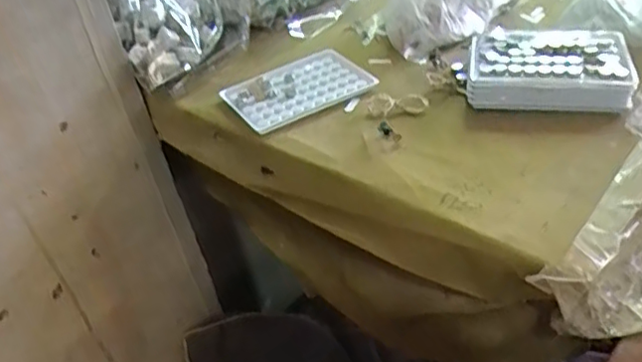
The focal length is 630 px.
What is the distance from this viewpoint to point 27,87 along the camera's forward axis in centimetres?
56.2

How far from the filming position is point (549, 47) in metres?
0.566

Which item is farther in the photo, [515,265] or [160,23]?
[160,23]

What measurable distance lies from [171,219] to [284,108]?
232 mm

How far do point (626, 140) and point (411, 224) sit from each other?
180 millimetres

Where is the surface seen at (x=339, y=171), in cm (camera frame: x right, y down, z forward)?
(1.5, -0.8, 50.8)

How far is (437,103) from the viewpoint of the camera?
56.2 cm

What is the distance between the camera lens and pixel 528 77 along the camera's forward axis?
527 mm

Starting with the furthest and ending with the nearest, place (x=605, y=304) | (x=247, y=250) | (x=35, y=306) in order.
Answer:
(x=247, y=250) → (x=35, y=306) → (x=605, y=304)

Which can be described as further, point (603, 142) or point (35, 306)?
point (35, 306)

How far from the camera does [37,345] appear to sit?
64.6cm

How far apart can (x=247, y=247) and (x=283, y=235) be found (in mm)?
431

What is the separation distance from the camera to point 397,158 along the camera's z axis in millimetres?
512

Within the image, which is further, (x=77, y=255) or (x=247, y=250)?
(x=247, y=250)

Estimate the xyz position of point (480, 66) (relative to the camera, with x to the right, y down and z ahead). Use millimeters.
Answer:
(136, -98, 536)

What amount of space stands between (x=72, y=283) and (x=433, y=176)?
0.407m

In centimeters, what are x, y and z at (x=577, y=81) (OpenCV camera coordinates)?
(21.1, -8.2, 51.6)

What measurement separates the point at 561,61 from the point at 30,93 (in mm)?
469

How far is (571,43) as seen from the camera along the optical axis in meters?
0.559

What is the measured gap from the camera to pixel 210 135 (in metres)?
0.611

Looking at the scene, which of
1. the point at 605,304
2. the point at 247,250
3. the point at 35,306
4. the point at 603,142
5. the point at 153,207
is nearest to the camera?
the point at 605,304

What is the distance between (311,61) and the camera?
651mm

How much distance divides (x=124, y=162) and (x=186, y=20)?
17.0 centimetres
